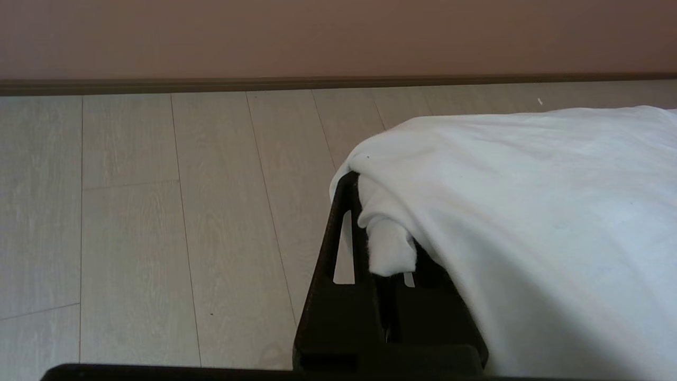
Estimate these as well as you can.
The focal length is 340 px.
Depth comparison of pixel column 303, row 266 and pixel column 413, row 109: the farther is pixel column 413, row 109.
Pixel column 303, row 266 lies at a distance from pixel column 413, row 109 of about sixty-seven centimetres.
